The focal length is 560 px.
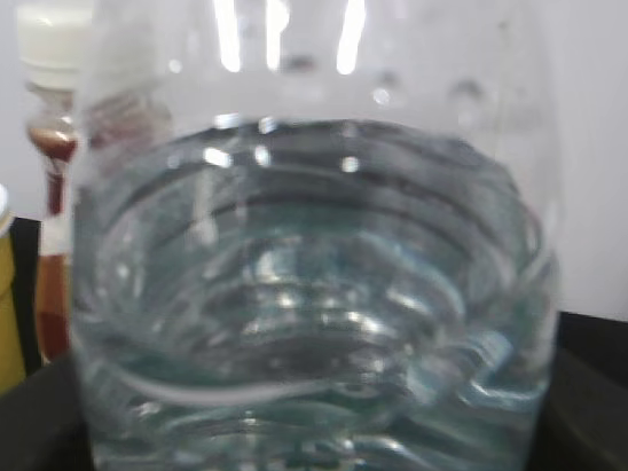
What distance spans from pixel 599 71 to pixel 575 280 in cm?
10.8

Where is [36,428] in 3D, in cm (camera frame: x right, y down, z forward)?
(-3.3, 2.3, 6.9)

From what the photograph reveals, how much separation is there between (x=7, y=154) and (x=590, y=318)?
0.35 meters

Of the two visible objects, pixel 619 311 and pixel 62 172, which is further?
pixel 619 311

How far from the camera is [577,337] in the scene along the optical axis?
0.916 feet

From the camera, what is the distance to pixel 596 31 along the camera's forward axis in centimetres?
23.6

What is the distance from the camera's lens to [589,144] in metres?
0.26

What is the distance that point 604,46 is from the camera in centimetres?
23.8

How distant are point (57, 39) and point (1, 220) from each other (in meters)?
0.10

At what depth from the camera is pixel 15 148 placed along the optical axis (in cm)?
35.0

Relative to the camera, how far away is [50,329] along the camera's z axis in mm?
161

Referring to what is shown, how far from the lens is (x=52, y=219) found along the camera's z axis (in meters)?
0.15

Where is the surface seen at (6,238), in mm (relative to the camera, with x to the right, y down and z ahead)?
(-116, 1, 214)

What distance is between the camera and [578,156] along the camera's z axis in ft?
0.87

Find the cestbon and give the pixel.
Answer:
(312, 288)

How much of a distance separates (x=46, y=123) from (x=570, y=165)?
22.8 cm
